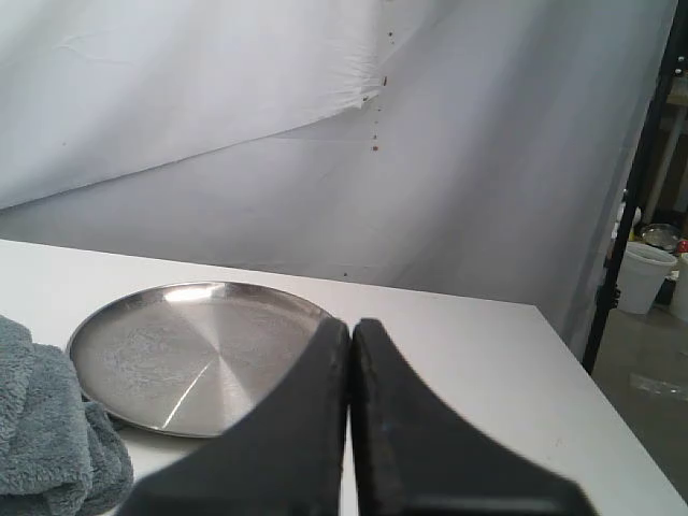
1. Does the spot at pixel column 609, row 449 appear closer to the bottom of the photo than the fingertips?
yes
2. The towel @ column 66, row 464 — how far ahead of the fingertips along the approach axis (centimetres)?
~13 centimetres
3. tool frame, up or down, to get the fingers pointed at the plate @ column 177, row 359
down
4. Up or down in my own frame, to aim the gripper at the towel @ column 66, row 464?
down
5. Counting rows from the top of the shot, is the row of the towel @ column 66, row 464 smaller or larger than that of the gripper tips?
larger
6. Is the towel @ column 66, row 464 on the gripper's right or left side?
left
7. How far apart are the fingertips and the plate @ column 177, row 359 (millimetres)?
~423 millimetres
